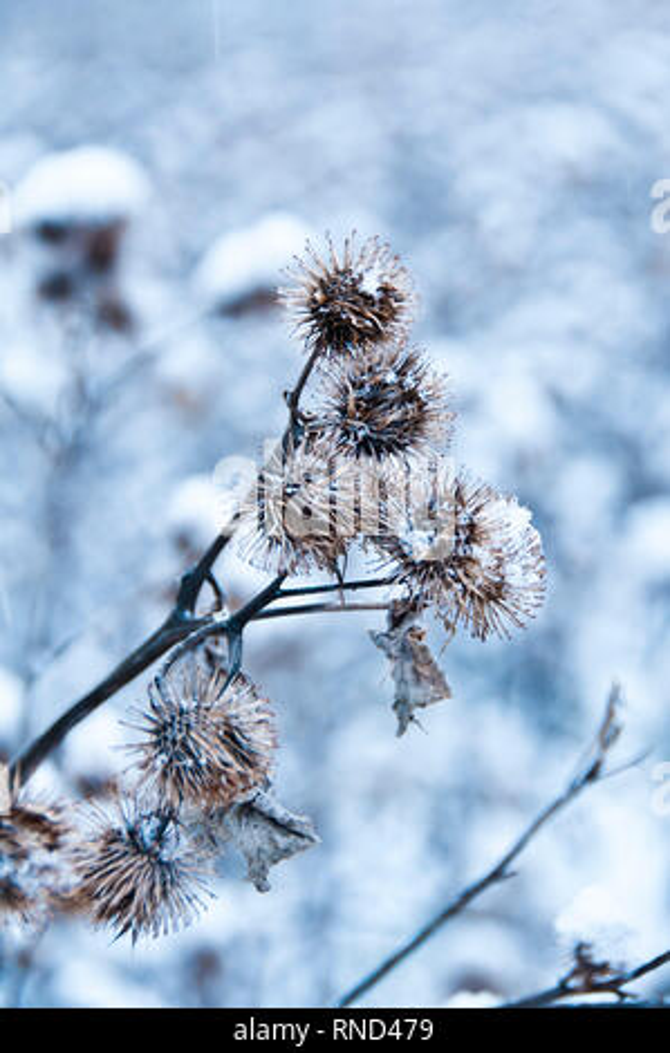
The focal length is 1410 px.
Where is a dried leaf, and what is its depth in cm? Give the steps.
Position in the image: (411, 668)
Endpoints: (395, 612), (415, 720)
Size in pixels = √((415 − 395)² + (720 − 612)²) = 110 px
Physical size ≈ 2.1 cm
Distance from the camera = focal length × physical size / size in pixels = 1410 × 2.1 / 110 = 26.9 cm
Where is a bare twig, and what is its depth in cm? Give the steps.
Position in the image: (509, 856)
Endpoints: (341, 1007), (619, 691)
Size in pixels = √((619 − 341)² + (1007 − 691)²) = 421 px
Physical size ≈ 8.3 cm
Distance from the camera = focal length × physical size / size in pixels = 1410 × 8.3 / 421 = 27.8 cm
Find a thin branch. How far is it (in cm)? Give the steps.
Position in the image: (162, 635)
Endpoints: (19, 787), (314, 352)
Size in pixels = √((314 − 19)² + (787 − 352)²) = 526 px
Physical size ≈ 10.2 cm
Distance from the camera = focal length × physical size / size in pixels = 1410 × 10.2 / 526 = 27.3 cm
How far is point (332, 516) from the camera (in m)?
0.269
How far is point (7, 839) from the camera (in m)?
0.281
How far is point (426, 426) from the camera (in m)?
0.285
